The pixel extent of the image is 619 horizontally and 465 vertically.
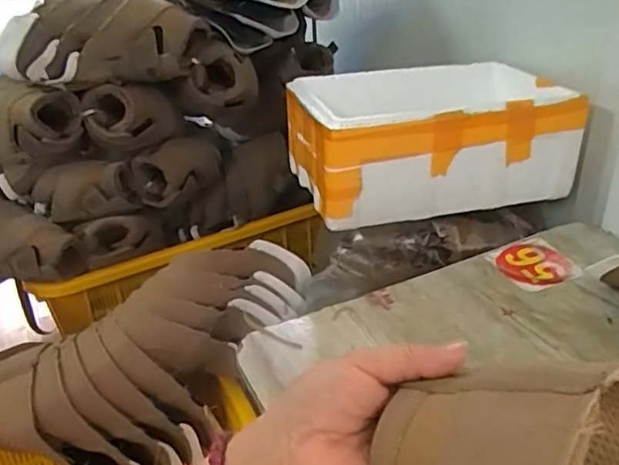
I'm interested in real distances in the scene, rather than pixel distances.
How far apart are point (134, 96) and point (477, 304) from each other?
692mm

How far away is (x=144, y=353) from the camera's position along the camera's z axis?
818 millimetres

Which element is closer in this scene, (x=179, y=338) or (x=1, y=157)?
(x=179, y=338)

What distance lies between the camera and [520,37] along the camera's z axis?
123.6 cm

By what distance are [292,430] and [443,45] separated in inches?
48.77

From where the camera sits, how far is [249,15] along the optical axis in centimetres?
107.8

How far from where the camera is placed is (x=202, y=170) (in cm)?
118.4

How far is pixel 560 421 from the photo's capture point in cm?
24.3

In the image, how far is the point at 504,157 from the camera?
2.958 ft

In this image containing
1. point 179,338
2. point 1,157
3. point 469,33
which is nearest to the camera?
point 179,338

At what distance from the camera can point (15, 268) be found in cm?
110.4

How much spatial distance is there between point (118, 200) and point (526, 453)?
1064 millimetres

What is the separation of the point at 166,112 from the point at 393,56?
569mm

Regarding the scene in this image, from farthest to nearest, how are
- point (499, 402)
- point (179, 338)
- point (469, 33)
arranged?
1. point (469, 33)
2. point (179, 338)
3. point (499, 402)

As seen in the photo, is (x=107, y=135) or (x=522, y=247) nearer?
(x=522, y=247)

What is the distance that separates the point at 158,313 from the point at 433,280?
1.246 ft

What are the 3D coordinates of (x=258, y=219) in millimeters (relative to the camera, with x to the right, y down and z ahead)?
(-116, -31, 1374)

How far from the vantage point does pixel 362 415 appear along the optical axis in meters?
0.316

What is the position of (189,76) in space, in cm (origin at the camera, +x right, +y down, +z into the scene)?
(-21.3, -27.6, 107.2)

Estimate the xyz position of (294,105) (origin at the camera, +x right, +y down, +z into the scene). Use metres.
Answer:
(-0.025, -0.214, 1.024)

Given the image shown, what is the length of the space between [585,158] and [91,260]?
2.975ft

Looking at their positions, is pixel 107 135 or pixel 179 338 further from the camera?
pixel 107 135

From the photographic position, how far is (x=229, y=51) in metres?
1.082
